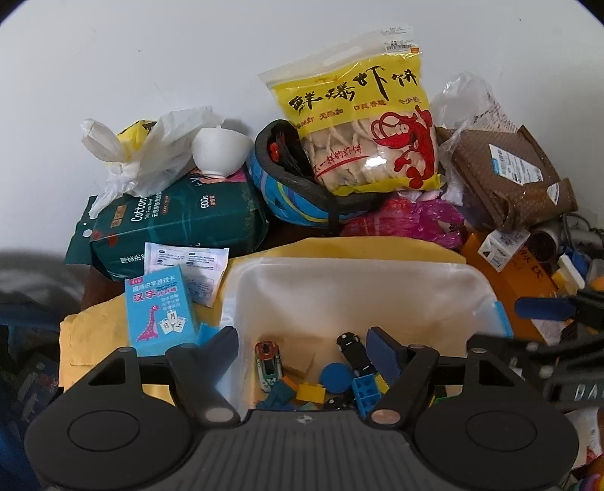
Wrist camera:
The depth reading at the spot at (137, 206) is 14.6 in.
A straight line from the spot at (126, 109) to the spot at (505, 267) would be 26.0 in long.
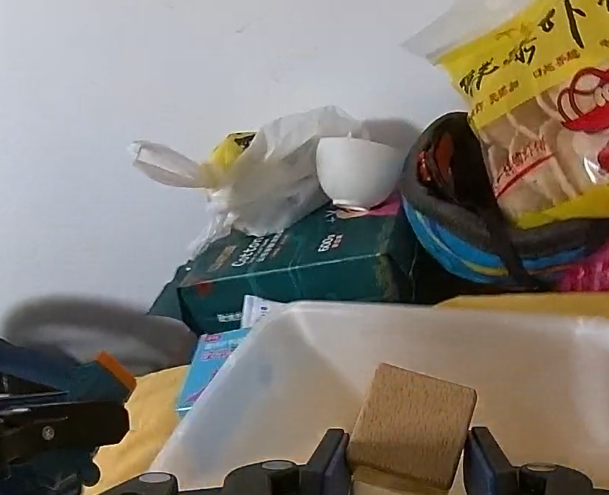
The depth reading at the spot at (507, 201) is 19.5 in.
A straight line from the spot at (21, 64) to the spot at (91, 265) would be 14.7 in long.
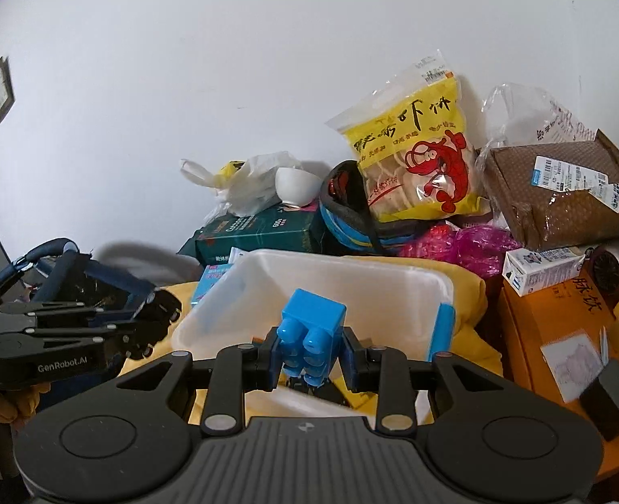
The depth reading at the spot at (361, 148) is 21.5 in.
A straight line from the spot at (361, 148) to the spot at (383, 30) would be 9.6 in long.
